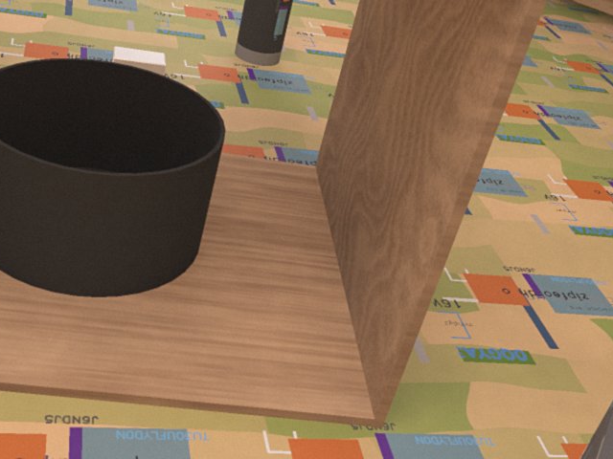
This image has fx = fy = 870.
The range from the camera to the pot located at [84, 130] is 674 millimeters.
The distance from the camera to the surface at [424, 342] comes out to 618 millimeters.
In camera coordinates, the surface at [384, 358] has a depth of 528 millimeters.
